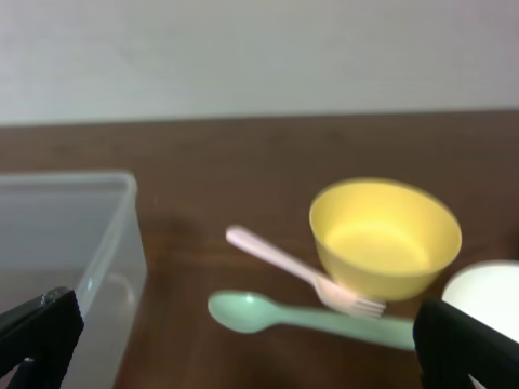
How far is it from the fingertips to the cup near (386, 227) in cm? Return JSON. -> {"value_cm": 28.6}
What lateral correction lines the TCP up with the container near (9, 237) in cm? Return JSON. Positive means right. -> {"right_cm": -20.9}
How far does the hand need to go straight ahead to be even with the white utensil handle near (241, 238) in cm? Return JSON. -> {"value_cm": 22.6}
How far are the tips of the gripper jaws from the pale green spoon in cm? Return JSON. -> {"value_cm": 18.6}
